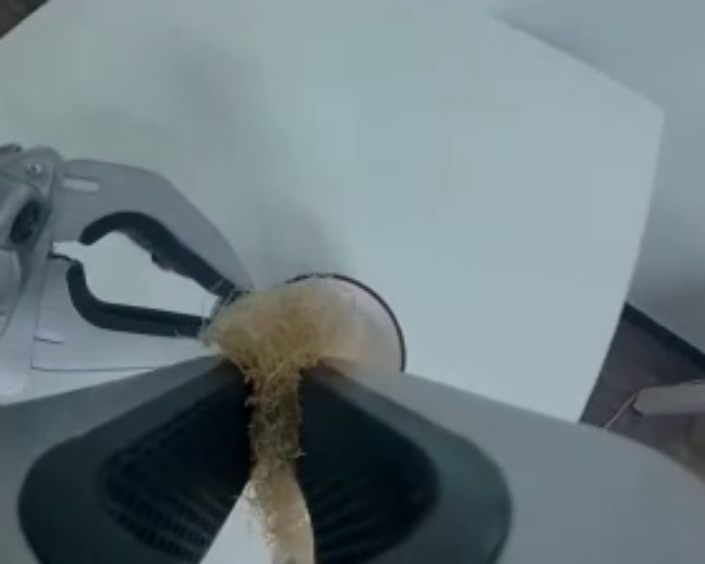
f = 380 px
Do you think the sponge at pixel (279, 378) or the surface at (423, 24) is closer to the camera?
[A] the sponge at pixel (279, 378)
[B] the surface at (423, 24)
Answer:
A
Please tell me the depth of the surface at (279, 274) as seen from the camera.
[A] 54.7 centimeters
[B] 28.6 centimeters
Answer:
B
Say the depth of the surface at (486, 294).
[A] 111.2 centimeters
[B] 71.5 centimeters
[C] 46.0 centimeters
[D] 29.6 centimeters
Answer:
D
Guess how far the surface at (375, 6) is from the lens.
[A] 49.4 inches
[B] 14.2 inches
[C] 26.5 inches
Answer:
B
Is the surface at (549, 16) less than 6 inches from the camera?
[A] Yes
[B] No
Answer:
B
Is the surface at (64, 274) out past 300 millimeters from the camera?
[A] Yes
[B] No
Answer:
B
